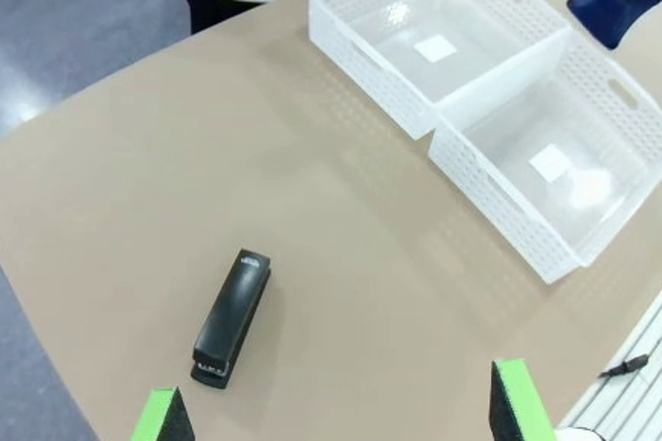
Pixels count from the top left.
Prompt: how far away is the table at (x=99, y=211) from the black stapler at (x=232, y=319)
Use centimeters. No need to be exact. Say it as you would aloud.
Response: nineteen centimetres

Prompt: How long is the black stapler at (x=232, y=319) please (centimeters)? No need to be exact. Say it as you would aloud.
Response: twelve centimetres

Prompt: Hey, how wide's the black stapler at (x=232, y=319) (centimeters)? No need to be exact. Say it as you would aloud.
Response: three centimetres

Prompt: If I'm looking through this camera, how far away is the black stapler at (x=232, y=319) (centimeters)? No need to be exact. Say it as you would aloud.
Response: forty-four centimetres

